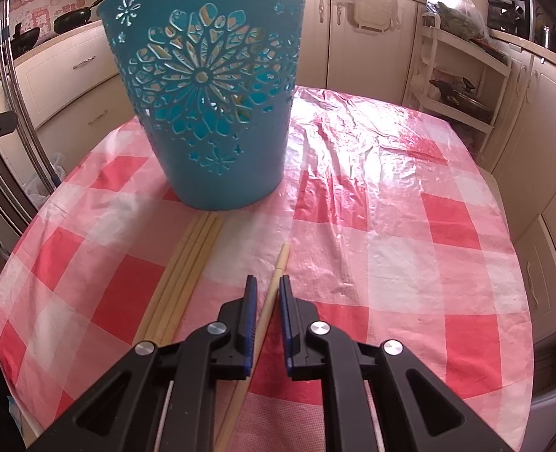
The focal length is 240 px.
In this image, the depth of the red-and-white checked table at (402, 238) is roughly 0.151m.
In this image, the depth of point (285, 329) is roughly 0.080m.
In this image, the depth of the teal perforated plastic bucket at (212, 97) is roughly 0.100m.
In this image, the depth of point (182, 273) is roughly 0.134m.
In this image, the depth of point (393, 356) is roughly 0.060m.
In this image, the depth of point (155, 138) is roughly 0.123m.
